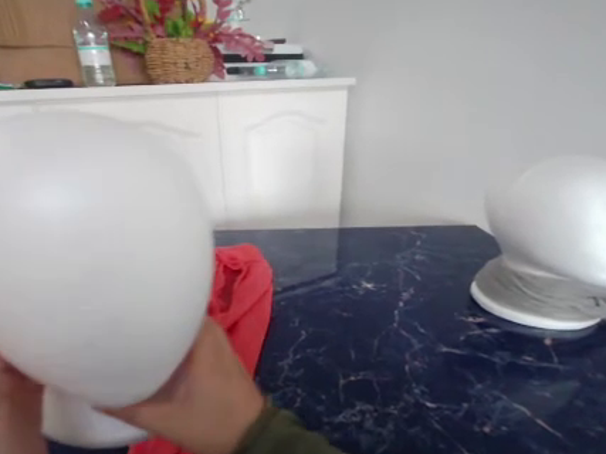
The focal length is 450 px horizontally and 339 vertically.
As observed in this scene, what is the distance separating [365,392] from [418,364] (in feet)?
0.303

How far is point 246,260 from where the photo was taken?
78.2cm

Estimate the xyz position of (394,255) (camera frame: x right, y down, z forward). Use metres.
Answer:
(0.170, 0.073, 0.897)

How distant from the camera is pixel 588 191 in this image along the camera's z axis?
55.8cm

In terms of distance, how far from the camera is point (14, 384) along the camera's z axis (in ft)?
0.787

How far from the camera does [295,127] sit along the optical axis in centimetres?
117.8

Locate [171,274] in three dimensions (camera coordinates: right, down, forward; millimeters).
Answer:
(-77, 37, 250)

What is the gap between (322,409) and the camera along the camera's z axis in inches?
18.81

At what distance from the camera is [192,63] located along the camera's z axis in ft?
3.002

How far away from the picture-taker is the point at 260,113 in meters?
1.089

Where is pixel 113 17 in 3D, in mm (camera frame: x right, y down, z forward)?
(-382, -558, 852)

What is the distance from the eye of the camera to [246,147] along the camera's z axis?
44.59 inches

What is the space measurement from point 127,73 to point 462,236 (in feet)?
2.875

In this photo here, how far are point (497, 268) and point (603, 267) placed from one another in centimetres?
13.2

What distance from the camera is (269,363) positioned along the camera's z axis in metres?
0.552

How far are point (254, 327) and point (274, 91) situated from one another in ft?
2.533
